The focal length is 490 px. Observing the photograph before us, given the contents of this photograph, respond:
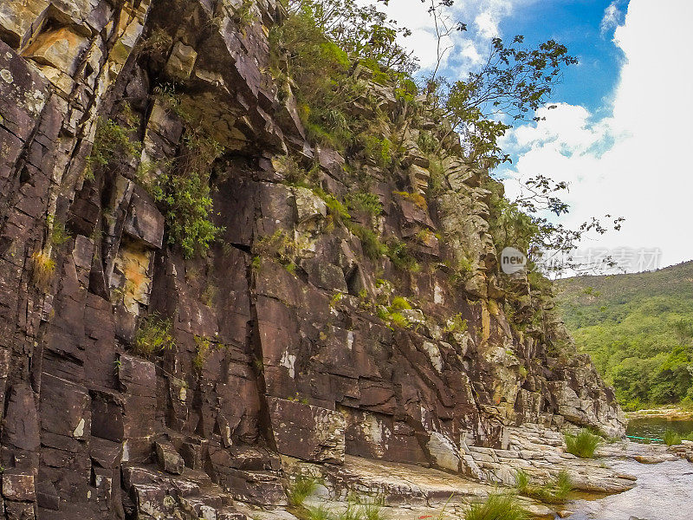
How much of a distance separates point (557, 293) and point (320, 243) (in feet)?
70.9

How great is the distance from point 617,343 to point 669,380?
1570 cm

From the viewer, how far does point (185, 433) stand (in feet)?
29.6

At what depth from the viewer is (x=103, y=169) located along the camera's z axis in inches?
350

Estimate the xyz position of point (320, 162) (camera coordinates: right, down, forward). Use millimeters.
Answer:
(-795, -3030, 15359)

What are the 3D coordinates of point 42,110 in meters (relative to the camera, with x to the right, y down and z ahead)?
(-3.98, -1.95, 6.46)

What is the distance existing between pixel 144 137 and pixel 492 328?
15.5 meters

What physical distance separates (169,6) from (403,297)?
10.3 m

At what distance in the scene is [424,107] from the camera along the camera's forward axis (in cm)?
2338

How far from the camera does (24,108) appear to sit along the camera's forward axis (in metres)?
6.18

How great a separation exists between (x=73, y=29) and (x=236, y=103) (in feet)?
15.6

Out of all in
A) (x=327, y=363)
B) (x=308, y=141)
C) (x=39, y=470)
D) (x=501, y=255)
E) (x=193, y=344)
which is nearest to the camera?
(x=39, y=470)

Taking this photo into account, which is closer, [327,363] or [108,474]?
[108,474]

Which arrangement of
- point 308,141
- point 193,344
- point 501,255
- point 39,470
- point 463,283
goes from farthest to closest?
point 501,255, point 463,283, point 308,141, point 193,344, point 39,470

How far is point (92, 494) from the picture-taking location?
645 centimetres

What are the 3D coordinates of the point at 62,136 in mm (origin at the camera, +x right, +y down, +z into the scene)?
(-4013, -1746, 6988)

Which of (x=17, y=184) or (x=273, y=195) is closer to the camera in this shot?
(x=17, y=184)

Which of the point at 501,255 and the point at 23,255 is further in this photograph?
the point at 501,255

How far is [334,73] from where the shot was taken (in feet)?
59.0

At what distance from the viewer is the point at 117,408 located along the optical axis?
7543 mm

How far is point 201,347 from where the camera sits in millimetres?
10000

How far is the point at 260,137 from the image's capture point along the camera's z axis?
1279 cm

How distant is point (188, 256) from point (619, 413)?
29.1 meters
